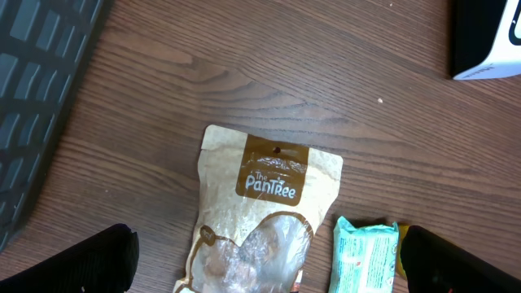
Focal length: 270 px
Sweeping the Pantree pouch at <270, 180> away from the packet at <366, 245> means moving it which way in the image, left or right? -> left
Counting the Pantree pouch at <270, 180> and the packet at <366, 245>, how many lie further right in the image than the packet at <366, 245>: one or none? -> none
